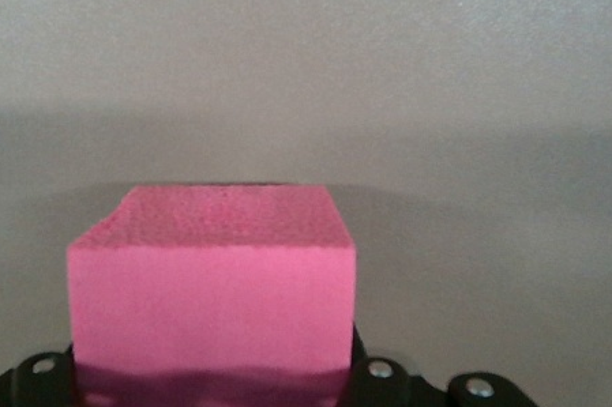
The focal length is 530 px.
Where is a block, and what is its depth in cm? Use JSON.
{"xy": [214, 291], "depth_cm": 10.8}
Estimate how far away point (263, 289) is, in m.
0.108
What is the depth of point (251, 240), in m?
0.111
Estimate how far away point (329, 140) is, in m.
0.182
